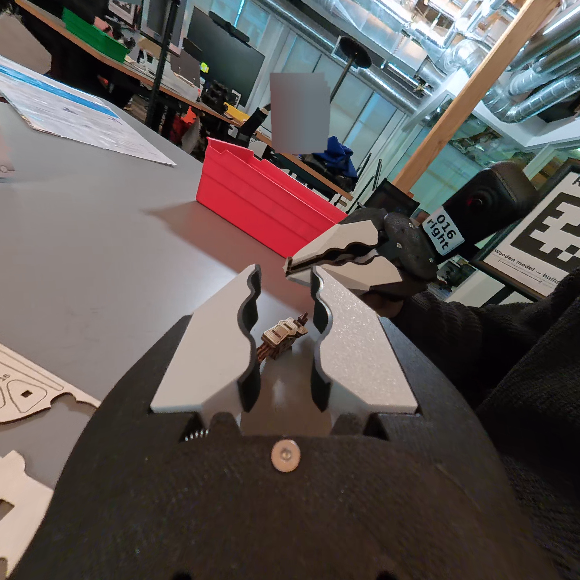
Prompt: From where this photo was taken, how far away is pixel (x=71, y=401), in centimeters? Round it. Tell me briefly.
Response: Pixel (x=71, y=401) has a depth from the camera of 13 cm.

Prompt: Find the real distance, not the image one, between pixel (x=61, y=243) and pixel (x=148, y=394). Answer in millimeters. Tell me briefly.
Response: The direct distance between pixel (x=61, y=243) and pixel (x=148, y=394) works out to 225 mm.

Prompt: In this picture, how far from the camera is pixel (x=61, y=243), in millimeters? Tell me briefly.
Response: The distance between the lens and pixel (x=61, y=243) is 210 mm.

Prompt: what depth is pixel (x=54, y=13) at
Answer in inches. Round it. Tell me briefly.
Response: In this image, the depth of pixel (x=54, y=13) is roughly 74 in.

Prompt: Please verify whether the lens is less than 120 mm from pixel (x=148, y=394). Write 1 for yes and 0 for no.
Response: 1

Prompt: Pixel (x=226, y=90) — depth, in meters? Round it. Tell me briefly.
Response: Pixel (x=226, y=90) sits 3.10 m from the camera.

